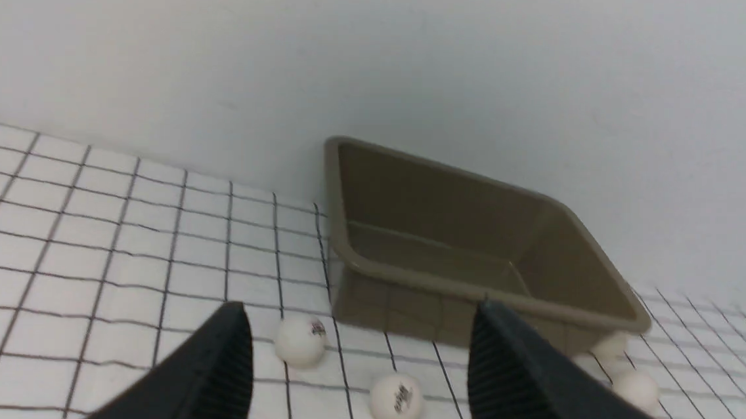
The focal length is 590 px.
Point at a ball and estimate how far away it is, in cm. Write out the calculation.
Position in the image: (396, 400)
Opposite edges: (370, 398), (423, 398)
Size in the image = 423 − 370 = 53 px
Actual size ≈ 3.8 cm
Depth = focal length × actual size ÷ size in the image = 590 × 3.8 ÷ 53 = 42.3 cm
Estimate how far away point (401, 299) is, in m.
0.486
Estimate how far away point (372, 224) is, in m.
0.660
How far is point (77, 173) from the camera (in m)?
0.558
